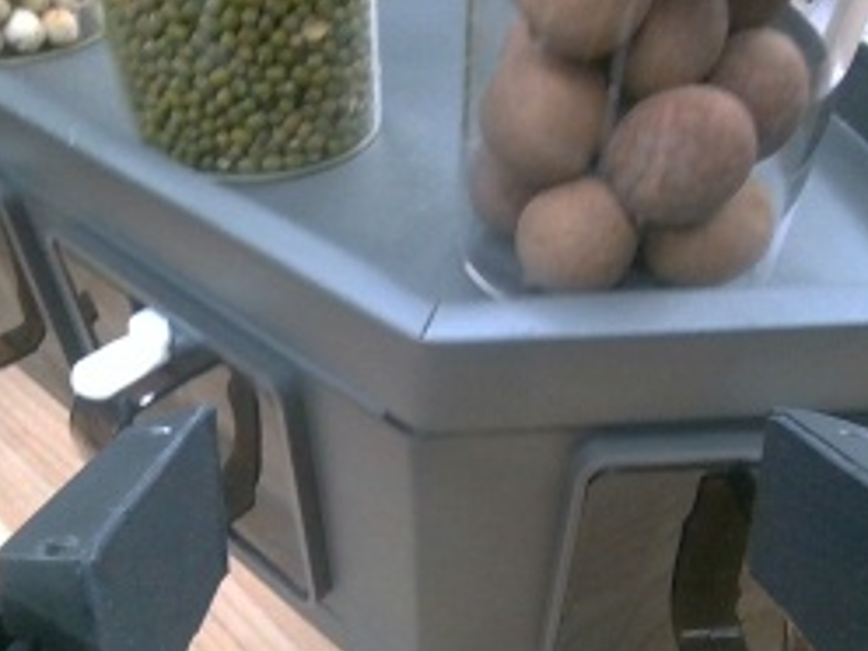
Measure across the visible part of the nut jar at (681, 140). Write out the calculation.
Physical size ≈ 5.8 cm
Endpoints: (467, 140), (817, 140)
Size in the image = 817 − 467 = 350 px
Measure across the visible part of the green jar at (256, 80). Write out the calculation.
Physical size ≈ 5.8 cm
Endpoints: (127, 80), (376, 80)
Size in the image = 376 − 127 = 249 px
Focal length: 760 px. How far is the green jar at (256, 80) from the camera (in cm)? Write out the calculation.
Depth = focal length × physical size ÷ size in the image = 760 × 5.8 ÷ 249 = 17.7 cm
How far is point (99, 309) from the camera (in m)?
0.19
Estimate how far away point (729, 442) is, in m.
0.13
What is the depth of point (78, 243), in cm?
17.2
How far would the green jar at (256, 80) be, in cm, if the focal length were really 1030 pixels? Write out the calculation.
Depth = focal length × physical size ÷ size in the image = 1030 × 5.8 ÷ 249 = 24.0 cm
